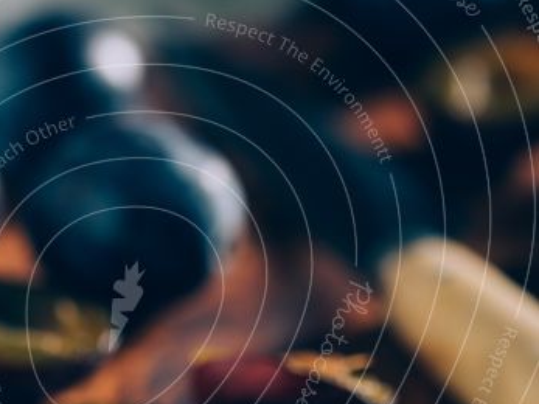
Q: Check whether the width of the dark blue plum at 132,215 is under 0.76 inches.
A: nope
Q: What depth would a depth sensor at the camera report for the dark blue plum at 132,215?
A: 17.9 inches or so.
